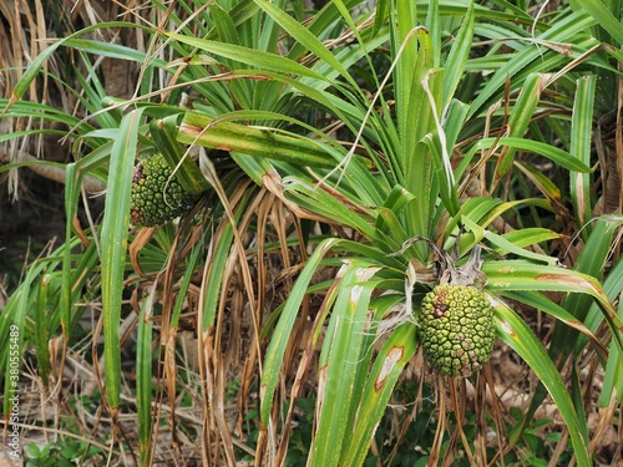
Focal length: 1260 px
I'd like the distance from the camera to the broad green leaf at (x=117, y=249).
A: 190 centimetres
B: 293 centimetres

B

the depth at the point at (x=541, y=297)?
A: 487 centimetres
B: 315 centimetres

B

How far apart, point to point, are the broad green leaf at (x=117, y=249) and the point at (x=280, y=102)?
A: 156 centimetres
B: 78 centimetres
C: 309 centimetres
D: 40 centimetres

B

